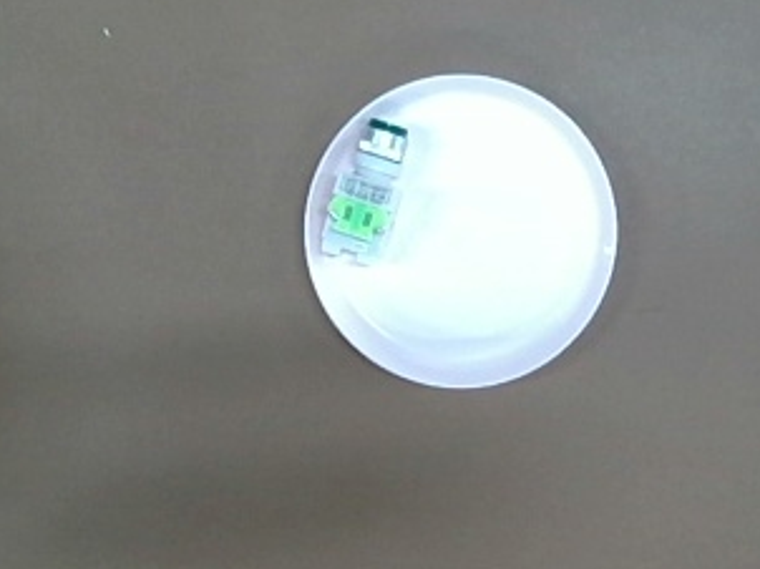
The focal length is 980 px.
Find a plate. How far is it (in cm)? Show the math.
Position in the image: (486, 278)
Edges: (460, 74), (460, 386)
Span in the image = 386 - 74 = 312 px
Real span ~ 18.5 cm
Distance = focal length * real span / span in the image = 980 * 18.5 / 312 = 58.1 cm
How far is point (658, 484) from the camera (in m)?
0.609
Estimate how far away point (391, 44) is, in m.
0.578
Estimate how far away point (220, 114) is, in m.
0.586
